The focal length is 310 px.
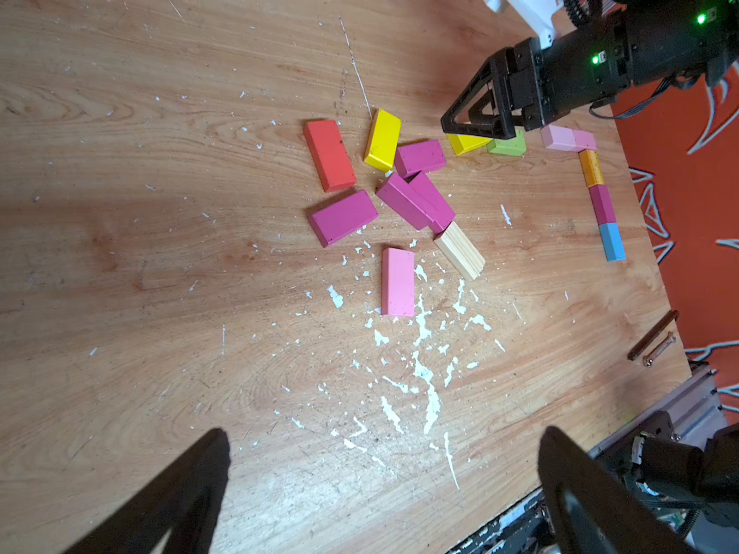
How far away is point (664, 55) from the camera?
216 millimetres

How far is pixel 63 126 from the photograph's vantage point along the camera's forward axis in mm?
219

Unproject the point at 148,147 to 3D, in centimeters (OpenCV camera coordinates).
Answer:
(-16.5, -9.2, 23.8)

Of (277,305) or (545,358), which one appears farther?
(545,358)

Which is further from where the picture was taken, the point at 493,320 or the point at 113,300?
the point at 493,320

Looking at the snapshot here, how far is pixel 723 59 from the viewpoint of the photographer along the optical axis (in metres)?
0.204

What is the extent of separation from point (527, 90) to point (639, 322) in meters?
0.428

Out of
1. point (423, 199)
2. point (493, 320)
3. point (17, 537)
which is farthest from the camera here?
point (493, 320)

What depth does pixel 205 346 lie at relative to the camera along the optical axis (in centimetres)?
23.2

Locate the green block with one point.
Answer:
(506, 146)

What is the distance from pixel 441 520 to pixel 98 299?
31.8 centimetres

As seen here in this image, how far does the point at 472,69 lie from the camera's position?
41.7 cm

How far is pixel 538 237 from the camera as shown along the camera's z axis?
411 mm

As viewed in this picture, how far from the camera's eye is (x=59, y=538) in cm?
18.7

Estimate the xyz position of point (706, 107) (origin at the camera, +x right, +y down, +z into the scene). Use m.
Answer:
(0.588, -0.277, 0.503)

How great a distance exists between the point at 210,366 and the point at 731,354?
83.2 centimetres

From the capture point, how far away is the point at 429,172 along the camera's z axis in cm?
35.3

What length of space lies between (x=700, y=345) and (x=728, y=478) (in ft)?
1.227
